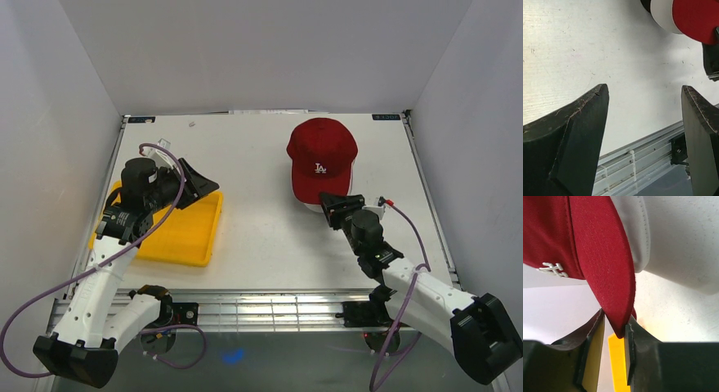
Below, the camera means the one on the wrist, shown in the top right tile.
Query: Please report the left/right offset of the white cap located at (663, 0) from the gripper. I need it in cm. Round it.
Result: Right 2 centimeters
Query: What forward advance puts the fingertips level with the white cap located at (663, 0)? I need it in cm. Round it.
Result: About 27 centimeters
